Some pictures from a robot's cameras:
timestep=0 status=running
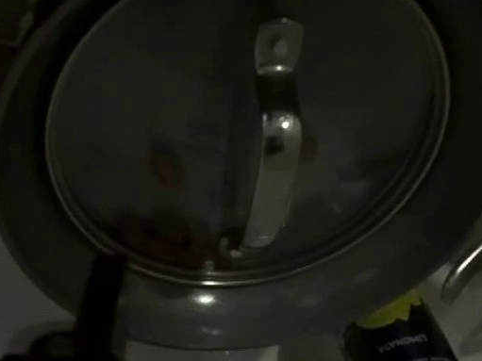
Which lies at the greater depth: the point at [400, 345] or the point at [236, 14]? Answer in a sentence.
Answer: The more distant is the point at [400, 345].
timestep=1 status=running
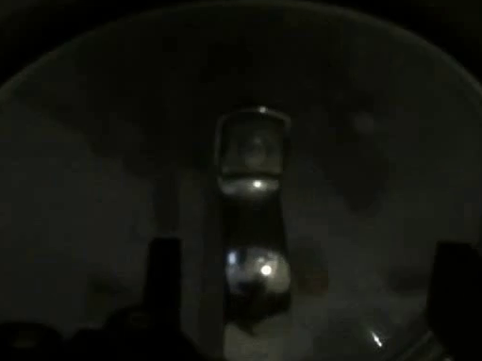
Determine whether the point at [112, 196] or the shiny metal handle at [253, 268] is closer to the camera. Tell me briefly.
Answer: Closer: the shiny metal handle at [253, 268]
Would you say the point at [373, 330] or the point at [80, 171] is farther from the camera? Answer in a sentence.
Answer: It would be the point at [373, 330].
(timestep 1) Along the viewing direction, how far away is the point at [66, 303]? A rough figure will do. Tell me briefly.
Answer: Approximately 20cm.
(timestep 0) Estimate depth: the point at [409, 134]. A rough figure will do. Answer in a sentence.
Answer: The camera is 30cm from the point at [409, 134].
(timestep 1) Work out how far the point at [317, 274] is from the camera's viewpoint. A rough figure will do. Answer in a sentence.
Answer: Its depth is about 20cm.
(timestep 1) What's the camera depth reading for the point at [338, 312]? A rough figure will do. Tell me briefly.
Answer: Close to 21cm.
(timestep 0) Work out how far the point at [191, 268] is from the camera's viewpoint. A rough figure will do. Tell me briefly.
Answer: Roughly 32cm.
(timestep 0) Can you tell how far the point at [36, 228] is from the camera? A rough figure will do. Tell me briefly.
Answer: Estimated at 27cm.
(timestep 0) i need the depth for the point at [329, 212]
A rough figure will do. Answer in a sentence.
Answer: The camera is 32cm from the point at [329, 212].
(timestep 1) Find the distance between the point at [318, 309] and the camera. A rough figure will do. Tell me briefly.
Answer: 21cm from the camera.
